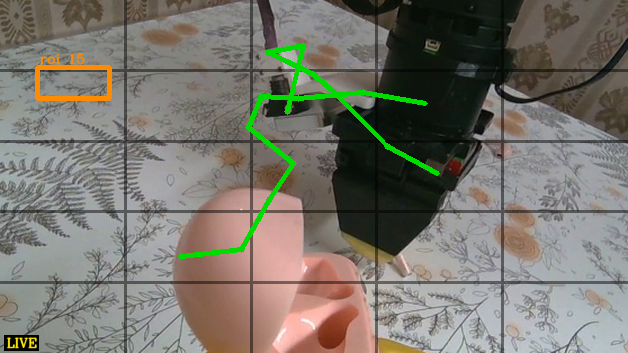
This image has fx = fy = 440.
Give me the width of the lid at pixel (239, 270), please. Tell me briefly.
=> 2.0 cm, roughly.
